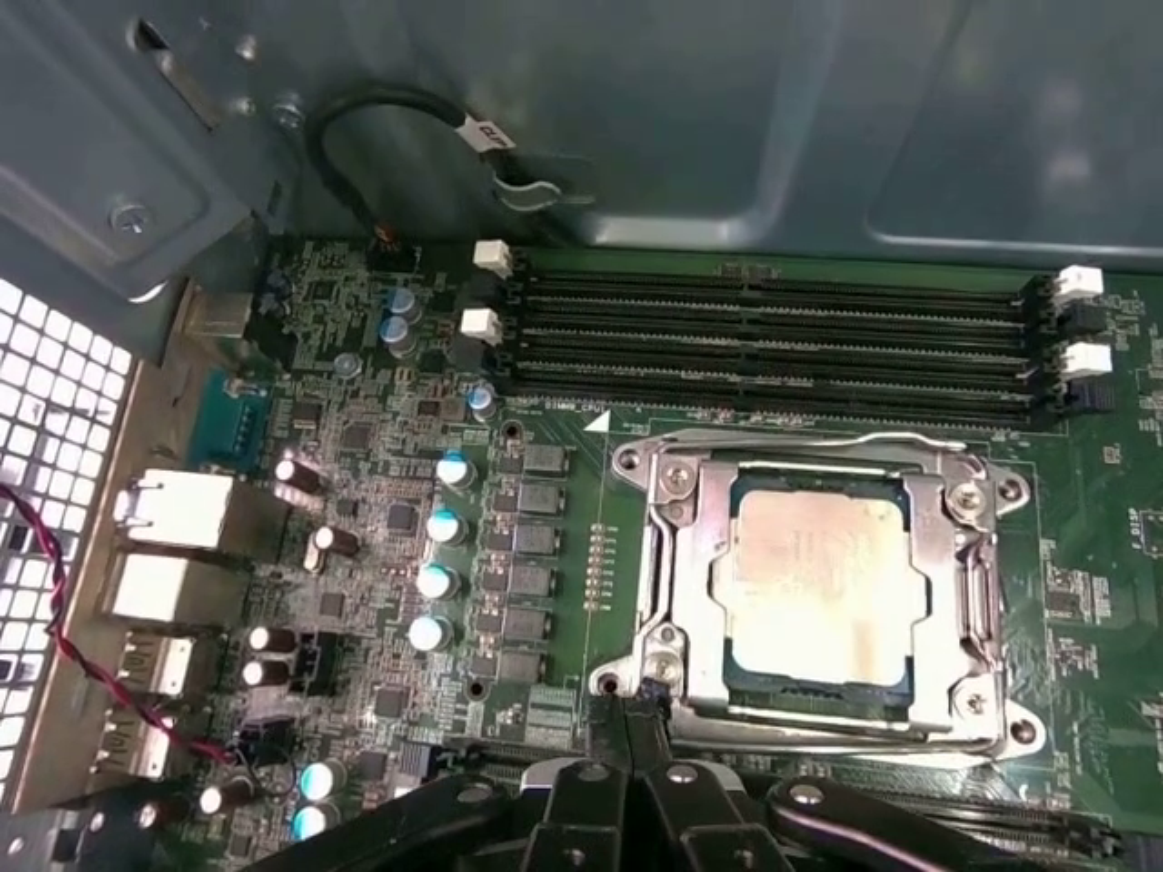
Question: Would a 100 mm slot accommodate the small square silvery-grey cpu located at column 813, row 585 widthwise? Reply YES or NO.
Answer: YES

Question: So how far away from us is the small square silvery-grey cpu located at column 813, row 585 in this picture? (Unit: millimeters) Leave out the unit.
Answer: 169

